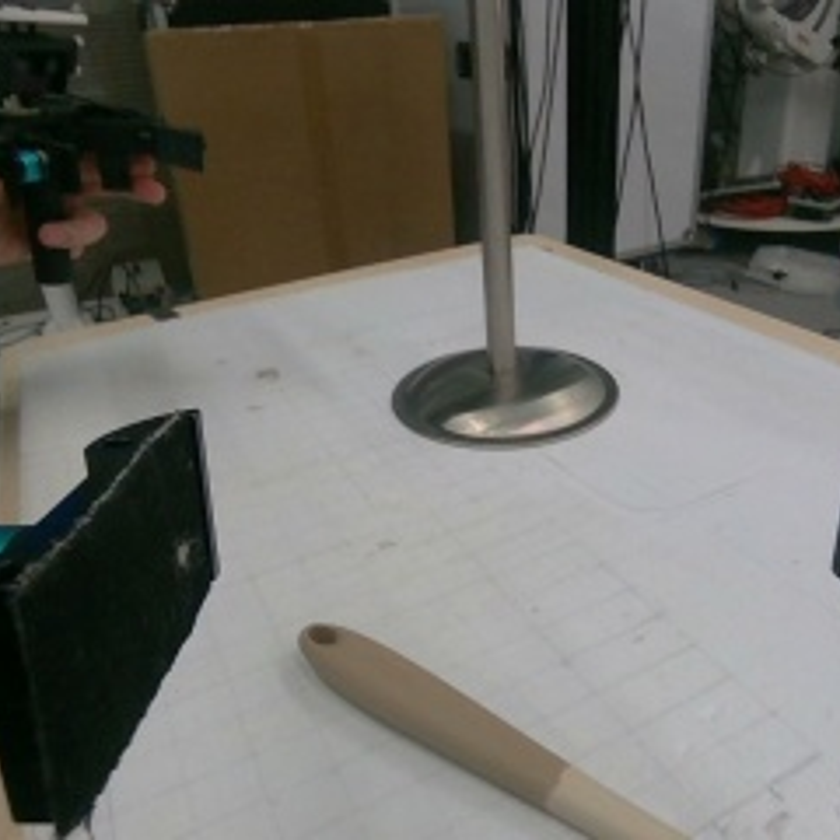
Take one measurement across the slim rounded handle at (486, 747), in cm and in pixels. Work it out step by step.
Actual size ≈ 1.8 cm
Edge pixels: (473, 770), (502, 722)
Apparent size = √((502 − 473)² + (770 − 722)²) = 56 px
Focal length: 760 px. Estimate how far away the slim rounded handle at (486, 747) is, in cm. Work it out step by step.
Depth = focal length × actual size / apparent size = 760 × 1.8 / 56 = 24.4 cm
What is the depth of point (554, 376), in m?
0.50
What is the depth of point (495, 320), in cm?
48.1
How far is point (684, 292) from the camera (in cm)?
65.1
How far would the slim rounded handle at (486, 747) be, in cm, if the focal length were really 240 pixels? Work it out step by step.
Depth = focal length × actual size / apparent size = 240 × 1.8 / 56 = 7.7 cm
